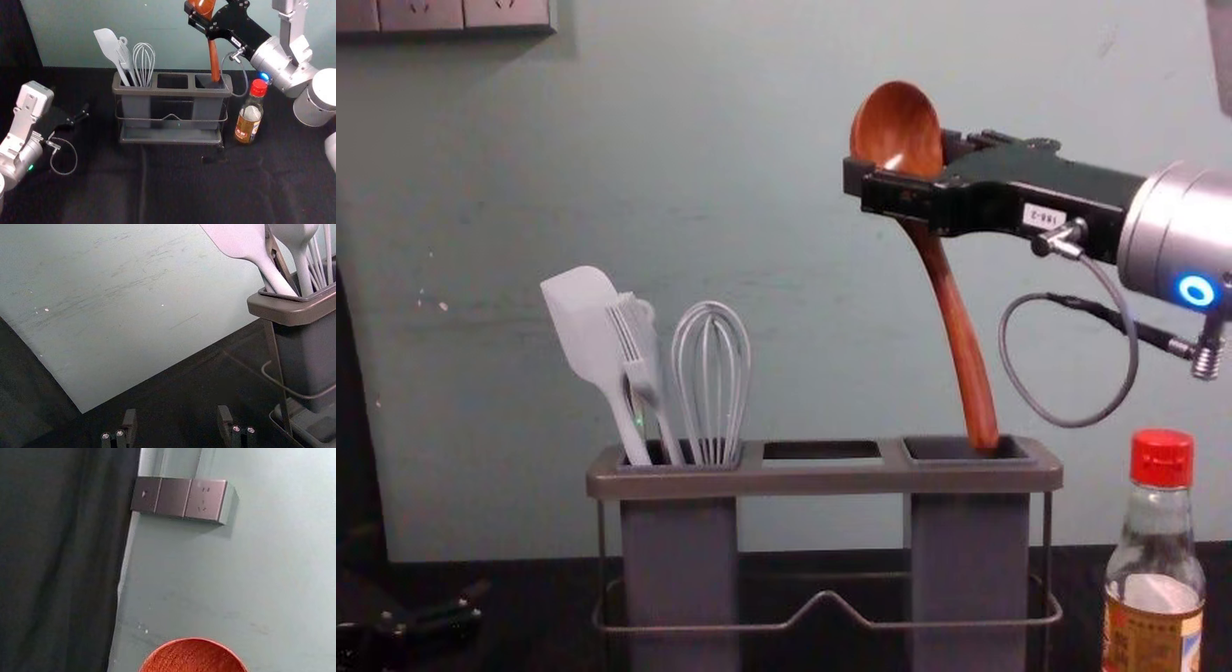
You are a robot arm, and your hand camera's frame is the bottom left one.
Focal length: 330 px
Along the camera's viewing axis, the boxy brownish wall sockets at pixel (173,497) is 75.3 cm out.
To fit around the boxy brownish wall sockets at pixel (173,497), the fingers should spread 8.6 cm.
